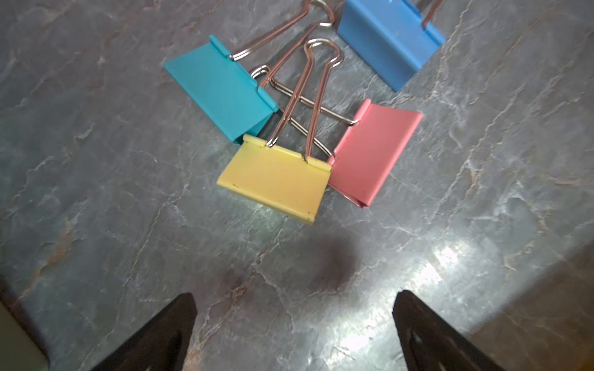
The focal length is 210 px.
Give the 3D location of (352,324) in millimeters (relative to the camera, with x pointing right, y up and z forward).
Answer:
(34, -78, 122)

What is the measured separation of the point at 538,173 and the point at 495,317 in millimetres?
85

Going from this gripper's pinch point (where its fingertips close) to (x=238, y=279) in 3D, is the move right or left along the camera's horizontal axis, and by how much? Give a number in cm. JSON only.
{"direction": "left", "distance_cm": 3.3}

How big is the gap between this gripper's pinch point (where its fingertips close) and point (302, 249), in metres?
0.032

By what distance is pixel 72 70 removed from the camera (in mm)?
129

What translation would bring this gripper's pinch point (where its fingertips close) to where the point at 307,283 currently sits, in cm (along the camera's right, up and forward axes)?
(0.7, -0.5, 2.8)

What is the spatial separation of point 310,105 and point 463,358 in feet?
0.388

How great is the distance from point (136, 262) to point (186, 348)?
2.50 inches

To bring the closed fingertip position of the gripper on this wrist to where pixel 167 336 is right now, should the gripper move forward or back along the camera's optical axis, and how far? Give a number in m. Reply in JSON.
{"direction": "back", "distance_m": 0.020}

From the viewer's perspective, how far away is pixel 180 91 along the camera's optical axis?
0.421ft

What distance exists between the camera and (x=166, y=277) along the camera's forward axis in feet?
0.406

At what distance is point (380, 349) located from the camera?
0.122 metres

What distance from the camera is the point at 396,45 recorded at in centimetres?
10.6

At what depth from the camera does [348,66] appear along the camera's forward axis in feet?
0.424

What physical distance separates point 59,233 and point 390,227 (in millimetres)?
199

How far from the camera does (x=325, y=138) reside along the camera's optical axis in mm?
128

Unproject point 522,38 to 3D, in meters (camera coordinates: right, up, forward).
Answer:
(0.142, 0.085, 0.129)

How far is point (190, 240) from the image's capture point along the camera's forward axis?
125 mm

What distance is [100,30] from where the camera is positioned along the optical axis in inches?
5.10

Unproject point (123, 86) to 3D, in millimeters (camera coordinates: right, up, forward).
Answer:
(-106, 56, 128)

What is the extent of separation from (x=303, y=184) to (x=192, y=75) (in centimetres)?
7.7

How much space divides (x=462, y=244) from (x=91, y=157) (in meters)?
0.230
